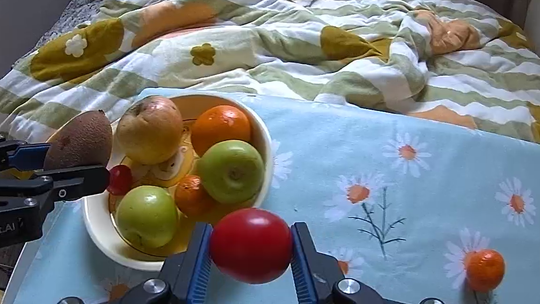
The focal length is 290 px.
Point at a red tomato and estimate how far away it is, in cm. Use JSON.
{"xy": [250, 245], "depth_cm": 10.2}
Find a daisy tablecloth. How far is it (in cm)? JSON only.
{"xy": [412, 196], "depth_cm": 24.1}
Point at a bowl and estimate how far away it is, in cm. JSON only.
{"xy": [97, 233], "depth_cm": 23.7}
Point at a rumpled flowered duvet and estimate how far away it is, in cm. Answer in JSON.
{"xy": [295, 45], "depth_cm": 66.3}
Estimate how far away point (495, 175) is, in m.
0.23
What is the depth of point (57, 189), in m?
0.13
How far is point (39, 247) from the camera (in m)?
0.25
